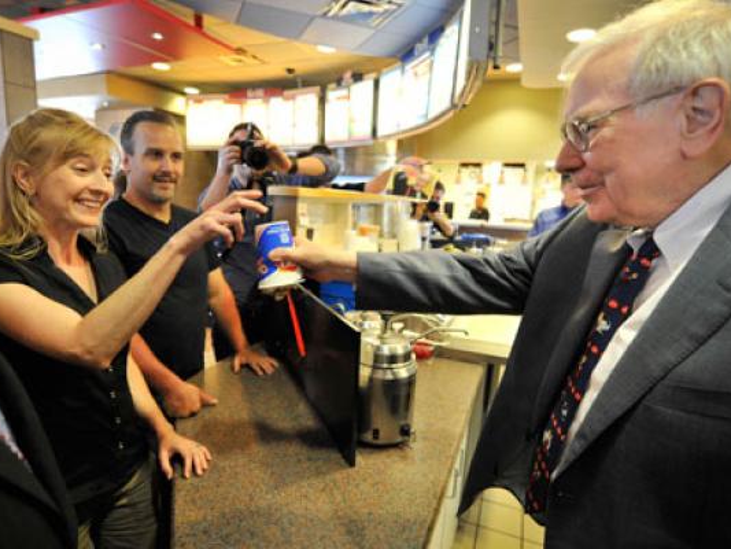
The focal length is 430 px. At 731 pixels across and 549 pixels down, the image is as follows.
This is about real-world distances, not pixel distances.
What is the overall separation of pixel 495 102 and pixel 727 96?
707cm

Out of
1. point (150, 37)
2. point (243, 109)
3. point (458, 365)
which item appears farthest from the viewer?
point (243, 109)

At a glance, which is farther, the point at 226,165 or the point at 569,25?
the point at 569,25

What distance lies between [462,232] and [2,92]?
6.45m

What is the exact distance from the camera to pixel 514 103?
23.5 feet

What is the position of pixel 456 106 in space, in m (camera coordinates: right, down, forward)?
(0.64, -1.20, 3.10)

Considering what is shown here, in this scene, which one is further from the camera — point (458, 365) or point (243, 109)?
point (243, 109)

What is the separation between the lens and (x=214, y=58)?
542 cm

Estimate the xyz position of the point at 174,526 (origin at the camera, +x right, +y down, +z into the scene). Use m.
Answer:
(-0.40, 0.52, 0.88)

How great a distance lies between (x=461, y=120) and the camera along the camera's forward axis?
7.46 meters

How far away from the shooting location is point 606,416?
2.66ft

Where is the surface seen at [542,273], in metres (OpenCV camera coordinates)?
(0.51, 0.00, 1.25)

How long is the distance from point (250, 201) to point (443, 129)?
6999mm

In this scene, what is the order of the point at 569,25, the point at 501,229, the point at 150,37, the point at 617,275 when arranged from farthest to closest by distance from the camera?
the point at 501,229
the point at 150,37
the point at 569,25
the point at 617,275

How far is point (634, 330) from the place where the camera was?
90 cm

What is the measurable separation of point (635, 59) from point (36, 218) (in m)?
1.50

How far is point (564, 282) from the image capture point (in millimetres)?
1189

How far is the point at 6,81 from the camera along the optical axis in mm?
3303

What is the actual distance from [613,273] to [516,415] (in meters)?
0.46

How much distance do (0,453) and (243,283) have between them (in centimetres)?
194

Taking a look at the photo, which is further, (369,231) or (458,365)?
(369,231)

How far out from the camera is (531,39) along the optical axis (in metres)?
3.60

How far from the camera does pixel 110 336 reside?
1.00 metres
